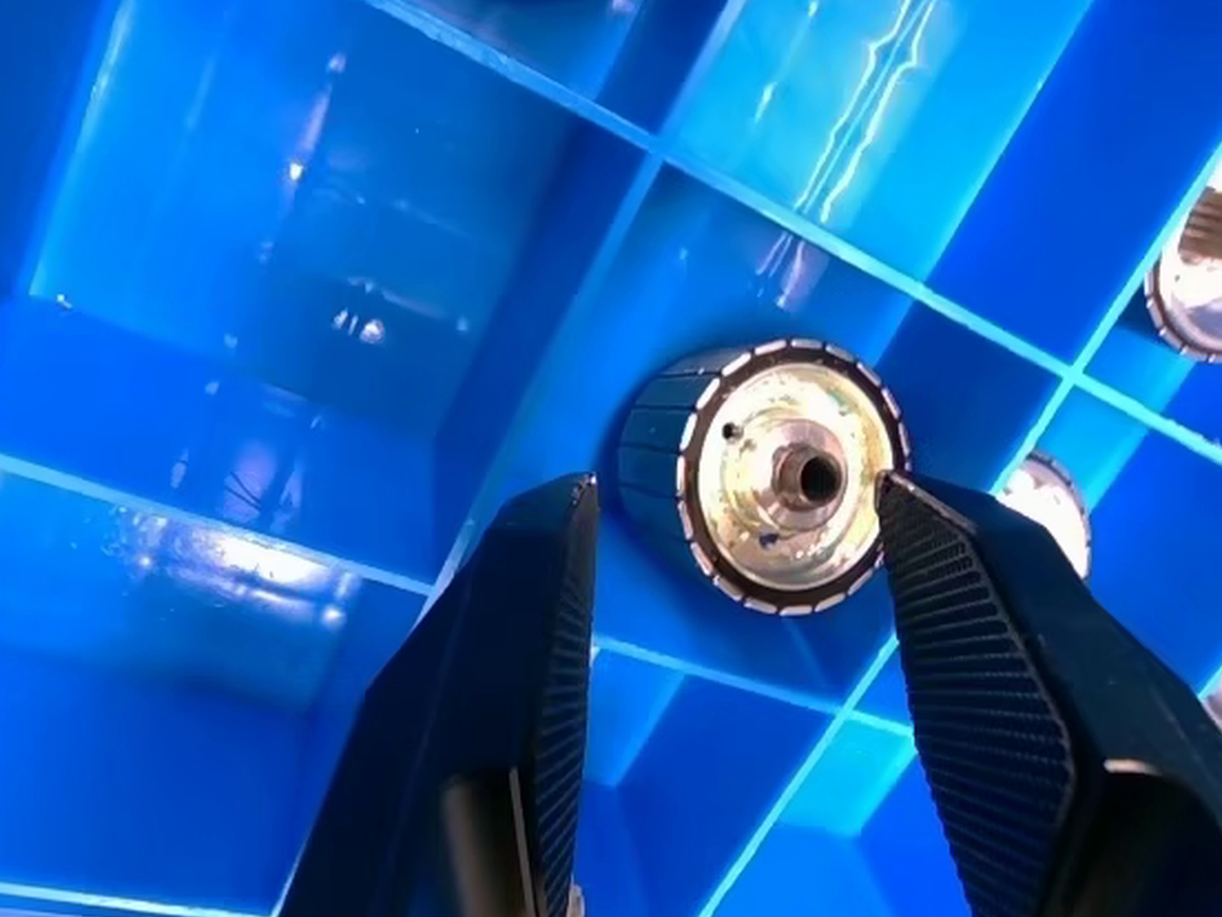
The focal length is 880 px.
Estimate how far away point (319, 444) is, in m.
0.12
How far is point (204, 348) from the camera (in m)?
0.12
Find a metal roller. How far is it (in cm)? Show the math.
Pixel: (762, 477)
Opposite edges: (721, 589), (788, 339)
Span in the image = sqrt((788 - 721)^2 + (589 - 339)^2) = 259 px
Real span: about 3.7 cm
Depth = focal length * real span / span in the image = 880 * 3.7 / 259 = 12.6 cm
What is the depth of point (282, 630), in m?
0.14
